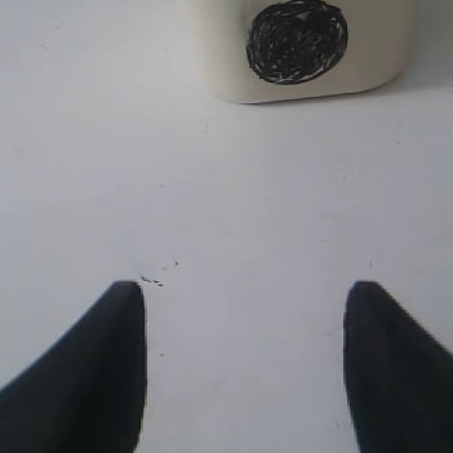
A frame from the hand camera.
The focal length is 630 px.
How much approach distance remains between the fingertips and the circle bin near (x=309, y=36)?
About 12.1 inches, forward only.
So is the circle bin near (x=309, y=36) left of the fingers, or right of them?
Should be right.
